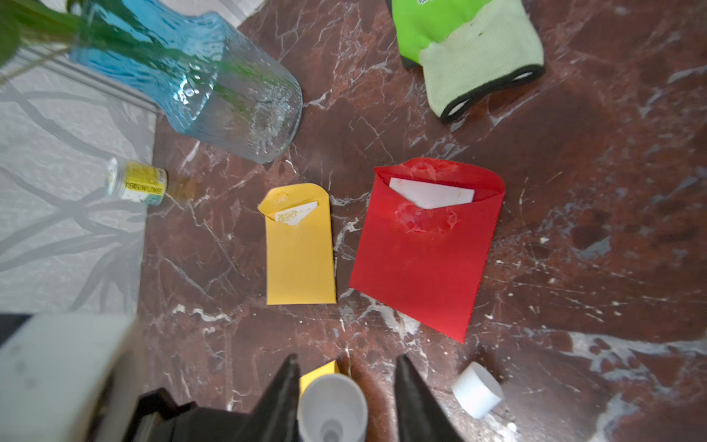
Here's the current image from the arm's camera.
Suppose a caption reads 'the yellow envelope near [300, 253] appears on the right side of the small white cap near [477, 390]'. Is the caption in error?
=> yes
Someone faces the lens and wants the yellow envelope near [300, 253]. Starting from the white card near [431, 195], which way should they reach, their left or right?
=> right
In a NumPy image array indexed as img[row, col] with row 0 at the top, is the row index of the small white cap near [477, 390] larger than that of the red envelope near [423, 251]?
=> yes
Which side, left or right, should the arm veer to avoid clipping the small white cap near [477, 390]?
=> left
